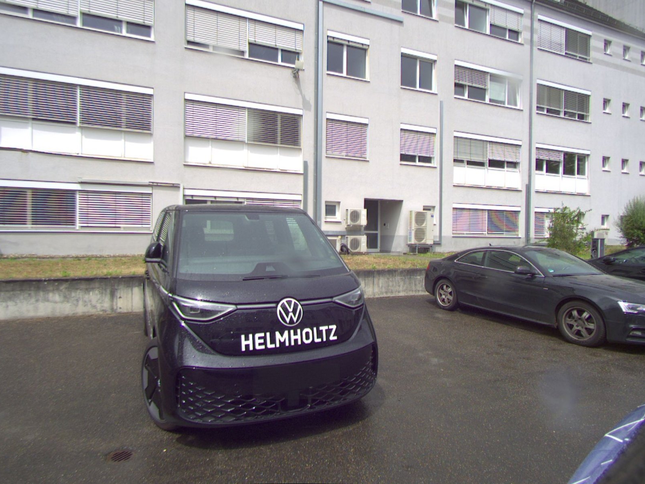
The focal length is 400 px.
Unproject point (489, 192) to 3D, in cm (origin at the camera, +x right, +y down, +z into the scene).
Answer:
(764, -220, 1890)

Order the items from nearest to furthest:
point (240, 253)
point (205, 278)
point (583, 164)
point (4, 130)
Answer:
point (205, 278) < point (240, 253) < point (4, 130) < point (583, 164)

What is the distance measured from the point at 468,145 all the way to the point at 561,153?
6.19 metres

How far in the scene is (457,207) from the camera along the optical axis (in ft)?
59.8

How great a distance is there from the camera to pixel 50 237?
11317mm

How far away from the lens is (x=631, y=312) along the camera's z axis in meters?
5.63

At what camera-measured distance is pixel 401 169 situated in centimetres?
1675

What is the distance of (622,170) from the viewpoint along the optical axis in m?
23.2

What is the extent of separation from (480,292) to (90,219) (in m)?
11.0

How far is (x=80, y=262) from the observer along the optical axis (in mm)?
9901

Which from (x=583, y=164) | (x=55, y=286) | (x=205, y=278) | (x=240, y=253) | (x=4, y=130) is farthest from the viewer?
(x=583, y=164)

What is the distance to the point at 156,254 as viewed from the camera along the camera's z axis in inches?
154

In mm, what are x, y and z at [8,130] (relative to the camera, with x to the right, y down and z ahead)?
(-9064, -3090, 10937)

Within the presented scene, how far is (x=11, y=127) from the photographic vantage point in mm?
10974

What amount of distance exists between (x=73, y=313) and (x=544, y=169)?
21307 mm

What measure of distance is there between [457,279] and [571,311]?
225cm

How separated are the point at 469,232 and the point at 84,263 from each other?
1538 cm

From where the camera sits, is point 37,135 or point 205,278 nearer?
point 205,278

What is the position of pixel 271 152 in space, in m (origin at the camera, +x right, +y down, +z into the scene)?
(-1.89, -3.14, 14.41)

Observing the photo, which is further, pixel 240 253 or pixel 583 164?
pixel 583 164

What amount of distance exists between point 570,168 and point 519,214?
6.53 metres

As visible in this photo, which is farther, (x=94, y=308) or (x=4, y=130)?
(x=4, y=130)

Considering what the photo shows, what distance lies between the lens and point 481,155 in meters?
18.7
